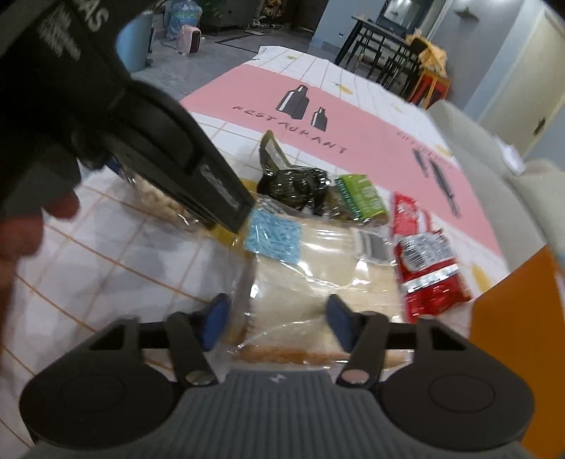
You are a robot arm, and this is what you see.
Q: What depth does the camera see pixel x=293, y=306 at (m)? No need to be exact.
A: 0.14
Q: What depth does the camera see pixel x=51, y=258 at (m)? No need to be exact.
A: 0.13
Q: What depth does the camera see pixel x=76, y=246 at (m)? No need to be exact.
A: 0.15
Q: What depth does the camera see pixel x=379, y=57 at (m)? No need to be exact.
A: 2.99
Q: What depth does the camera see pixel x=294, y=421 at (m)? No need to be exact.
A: 0.04
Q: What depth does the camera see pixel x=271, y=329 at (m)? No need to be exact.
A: 0.14
